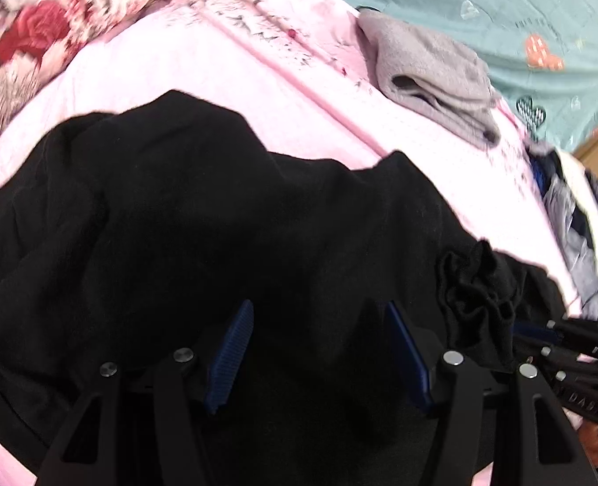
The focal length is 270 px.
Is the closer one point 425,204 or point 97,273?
point 97,273

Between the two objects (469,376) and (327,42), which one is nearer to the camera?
(469,376)

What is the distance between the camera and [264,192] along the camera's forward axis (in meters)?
0.12

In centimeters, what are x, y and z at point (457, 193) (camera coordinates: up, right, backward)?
(5.5, 17.5, -26.1)

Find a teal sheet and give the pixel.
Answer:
[516, 2]

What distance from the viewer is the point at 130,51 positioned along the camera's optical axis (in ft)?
0.59

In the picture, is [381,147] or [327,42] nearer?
[381,147]

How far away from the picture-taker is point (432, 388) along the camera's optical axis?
0.06 metres

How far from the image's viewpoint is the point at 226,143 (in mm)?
117

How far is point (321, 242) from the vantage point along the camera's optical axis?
0.441 feet

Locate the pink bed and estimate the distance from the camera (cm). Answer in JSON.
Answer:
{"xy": [273, 86], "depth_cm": 22.4}

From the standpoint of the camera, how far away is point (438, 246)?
0.532 feet

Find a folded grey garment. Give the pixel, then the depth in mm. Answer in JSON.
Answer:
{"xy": [436, 73], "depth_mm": 264}

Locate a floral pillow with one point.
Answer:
(30, 29)

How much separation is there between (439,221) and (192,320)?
16.5 centimetres

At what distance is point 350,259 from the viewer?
137 mm

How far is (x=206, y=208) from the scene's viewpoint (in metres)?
0.11

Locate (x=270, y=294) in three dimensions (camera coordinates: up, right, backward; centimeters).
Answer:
(-2.3, -1.3, -11.9)

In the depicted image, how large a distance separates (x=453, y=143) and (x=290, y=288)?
1.097 ft

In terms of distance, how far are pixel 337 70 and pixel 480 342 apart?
1.032 ft

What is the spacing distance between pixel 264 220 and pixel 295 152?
0.09 meters

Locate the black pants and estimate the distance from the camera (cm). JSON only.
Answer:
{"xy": [184, 219], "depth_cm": 10.5}
